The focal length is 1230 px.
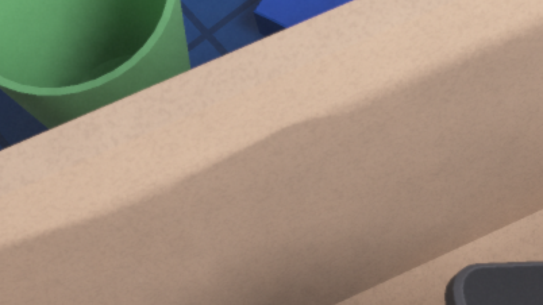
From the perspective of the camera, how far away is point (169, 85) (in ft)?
1.060

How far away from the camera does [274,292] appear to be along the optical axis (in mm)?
471

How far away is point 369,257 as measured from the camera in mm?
482

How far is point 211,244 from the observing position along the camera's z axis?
1.322 ft

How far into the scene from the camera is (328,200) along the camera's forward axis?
0.411m

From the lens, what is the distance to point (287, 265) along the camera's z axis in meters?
0.450
